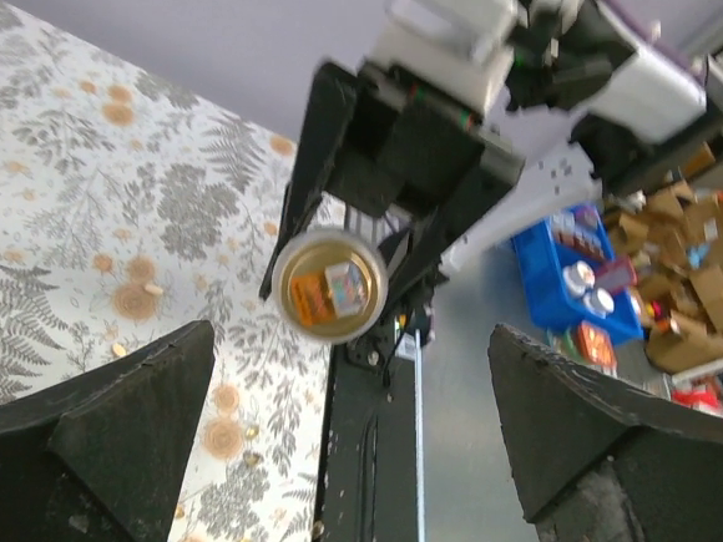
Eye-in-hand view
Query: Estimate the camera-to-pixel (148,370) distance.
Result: 10.2 centimeters
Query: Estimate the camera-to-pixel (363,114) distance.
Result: 23.8 centimeters
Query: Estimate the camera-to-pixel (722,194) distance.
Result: 342.8 centimeters
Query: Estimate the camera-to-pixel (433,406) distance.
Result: 64.9 centimeters
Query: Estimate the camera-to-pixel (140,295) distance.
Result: 52.0 centimeters
